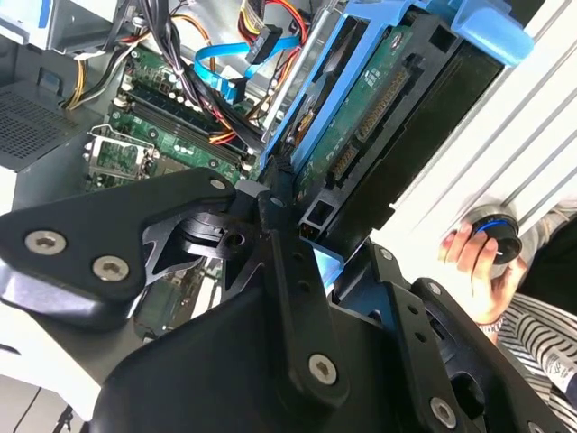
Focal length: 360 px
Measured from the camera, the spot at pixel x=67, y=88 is 39.4 centimetres away.
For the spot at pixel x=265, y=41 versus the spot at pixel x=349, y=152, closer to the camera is the spot at pixel x=349, y=152.
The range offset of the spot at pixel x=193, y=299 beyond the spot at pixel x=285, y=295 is 40.1 centimetres.
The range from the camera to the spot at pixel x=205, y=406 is 5.5 centimetres.
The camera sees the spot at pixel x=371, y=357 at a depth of 7.9 centimetres.
